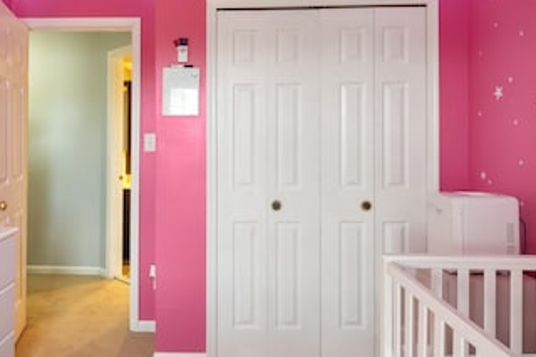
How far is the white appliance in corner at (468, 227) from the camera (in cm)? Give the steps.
Edges: (427, 223), (521, 223)
Actual span ≈ 40.6 cm
Span in pixels = 521 - 427 = 94 px
Focal length ≈ 420 px
Distance = focal length * actual span / span in pixels = 420 * 40.6 / 94 = 181.4 cm
